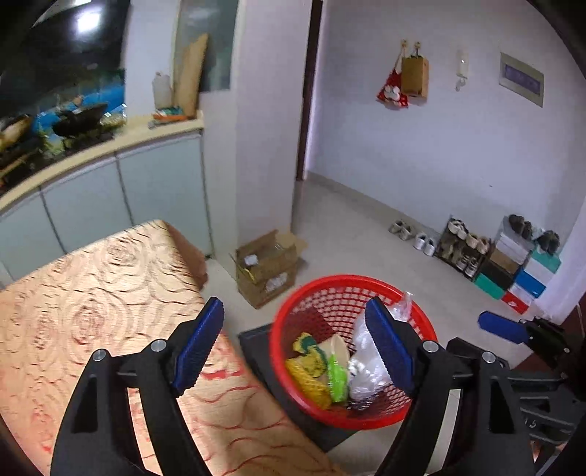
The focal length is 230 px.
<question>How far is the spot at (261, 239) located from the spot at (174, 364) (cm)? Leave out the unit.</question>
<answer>98.5</answer>
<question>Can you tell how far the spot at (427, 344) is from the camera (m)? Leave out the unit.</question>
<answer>0.070</answer>
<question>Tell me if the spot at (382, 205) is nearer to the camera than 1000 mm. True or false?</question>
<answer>False</answer>
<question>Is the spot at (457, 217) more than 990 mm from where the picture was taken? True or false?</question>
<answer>True</answer>
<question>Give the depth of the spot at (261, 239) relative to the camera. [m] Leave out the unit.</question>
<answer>1.041</answer>
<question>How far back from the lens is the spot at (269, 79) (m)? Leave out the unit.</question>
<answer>0.639</answer>
